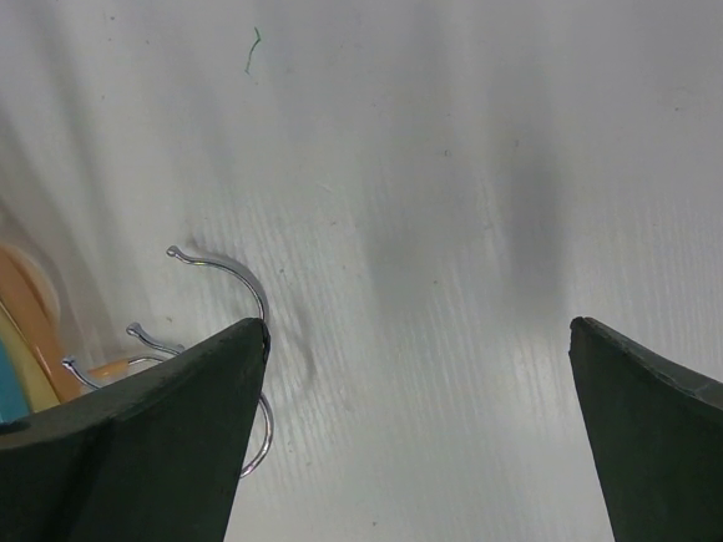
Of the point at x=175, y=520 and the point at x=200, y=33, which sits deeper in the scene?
the point at x=200, y=33

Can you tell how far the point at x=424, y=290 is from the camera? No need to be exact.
~21 cm

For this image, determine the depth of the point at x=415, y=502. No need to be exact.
~23 cm

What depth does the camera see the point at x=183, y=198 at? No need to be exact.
~22 cm

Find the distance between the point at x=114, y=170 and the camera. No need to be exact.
~22 cm

